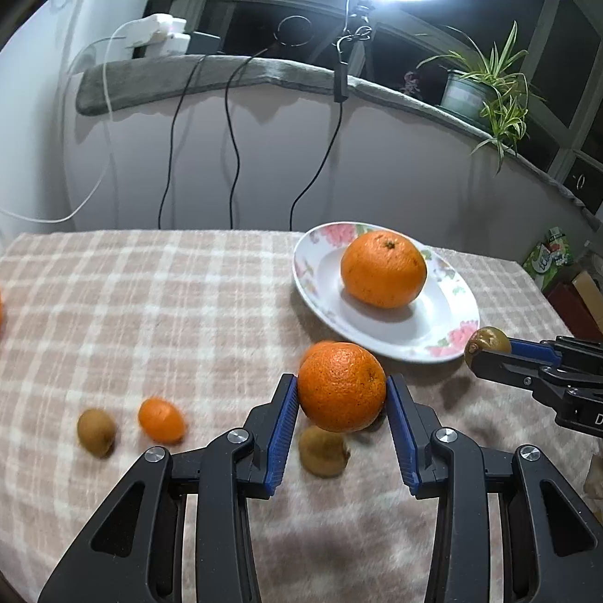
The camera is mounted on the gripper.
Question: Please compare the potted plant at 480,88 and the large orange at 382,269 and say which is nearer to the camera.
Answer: The large orange.

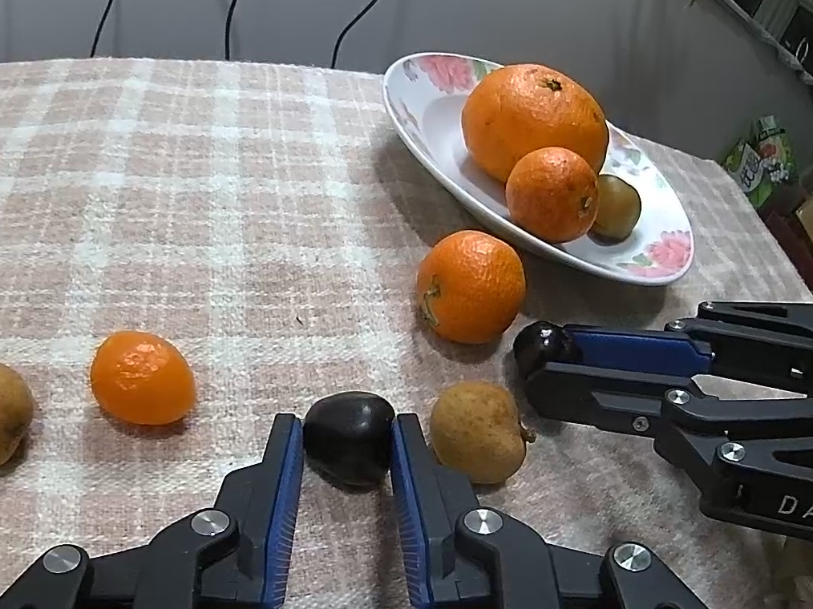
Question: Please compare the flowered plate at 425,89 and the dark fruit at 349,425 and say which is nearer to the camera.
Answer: The dark fruit.

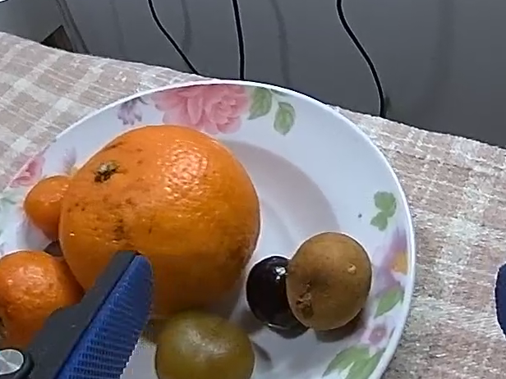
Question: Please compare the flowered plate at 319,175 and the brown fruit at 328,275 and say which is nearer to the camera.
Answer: The brown fruit.

